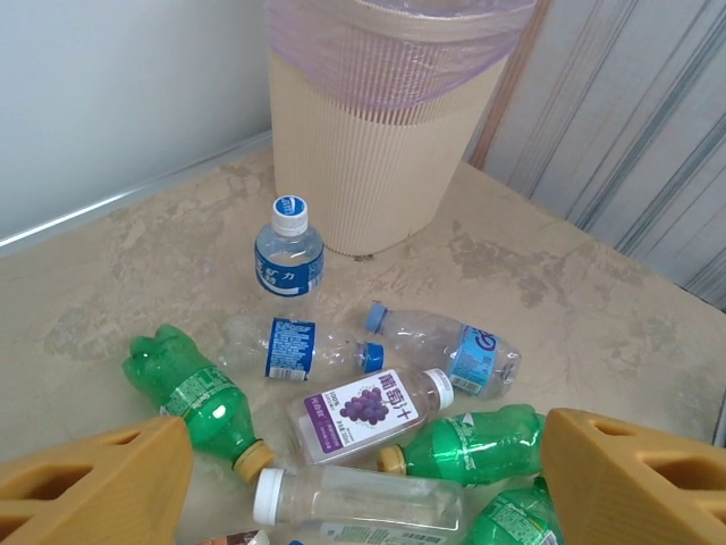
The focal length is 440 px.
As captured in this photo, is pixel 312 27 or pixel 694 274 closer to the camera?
pixel 312 27

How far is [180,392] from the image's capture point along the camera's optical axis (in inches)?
14.16

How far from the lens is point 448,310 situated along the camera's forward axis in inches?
21.37

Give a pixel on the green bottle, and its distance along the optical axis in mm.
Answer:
(195, 392), 360 mm

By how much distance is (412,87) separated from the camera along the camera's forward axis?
0.373 metres

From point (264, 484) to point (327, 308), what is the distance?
0.730 ft

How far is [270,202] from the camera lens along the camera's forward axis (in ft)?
2.055

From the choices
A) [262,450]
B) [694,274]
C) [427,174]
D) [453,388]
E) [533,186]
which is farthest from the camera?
[533,186]

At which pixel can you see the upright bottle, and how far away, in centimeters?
(287, 251), 39.2 centimeters

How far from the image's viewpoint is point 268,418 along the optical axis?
416mm

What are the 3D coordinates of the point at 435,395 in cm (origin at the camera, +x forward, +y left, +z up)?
(41.9, -7.3, -11.9)

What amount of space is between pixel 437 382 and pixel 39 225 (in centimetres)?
51.0

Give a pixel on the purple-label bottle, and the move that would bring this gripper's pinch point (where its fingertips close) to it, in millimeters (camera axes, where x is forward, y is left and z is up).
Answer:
[370,409], offset (302, -10, -91)

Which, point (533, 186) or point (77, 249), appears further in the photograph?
point (533, 186)

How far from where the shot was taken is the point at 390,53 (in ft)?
1.166

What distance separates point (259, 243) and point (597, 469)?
0.358m

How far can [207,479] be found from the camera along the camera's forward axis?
0.372 meters

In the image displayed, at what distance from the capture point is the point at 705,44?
0.553 meters

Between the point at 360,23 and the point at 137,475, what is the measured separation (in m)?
0.370

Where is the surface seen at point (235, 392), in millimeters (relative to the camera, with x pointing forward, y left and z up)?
(373, 104, -103)
